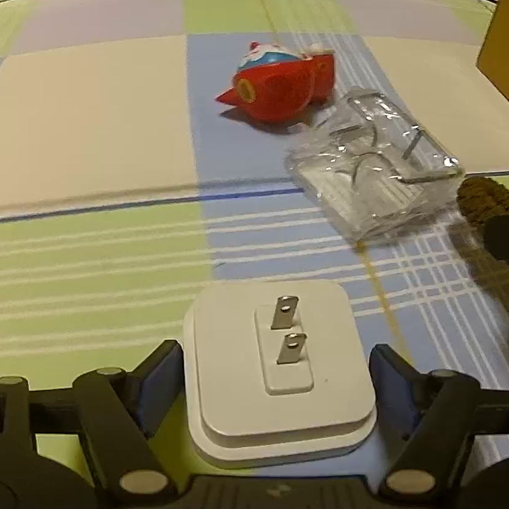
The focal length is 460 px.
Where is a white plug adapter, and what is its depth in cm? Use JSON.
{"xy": [277, 381], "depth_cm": 12.6}
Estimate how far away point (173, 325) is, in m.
0.175
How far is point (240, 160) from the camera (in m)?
0.238
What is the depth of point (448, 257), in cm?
21.3
